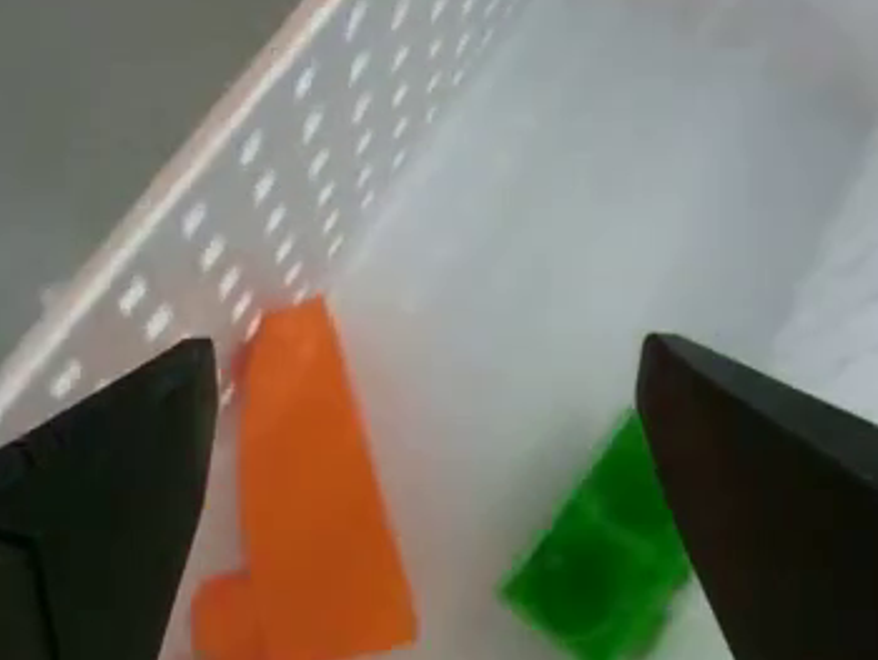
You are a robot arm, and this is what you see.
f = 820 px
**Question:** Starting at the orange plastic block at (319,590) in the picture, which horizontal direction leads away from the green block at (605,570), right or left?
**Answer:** Left.

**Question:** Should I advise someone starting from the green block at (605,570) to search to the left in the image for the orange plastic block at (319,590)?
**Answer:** Yes.

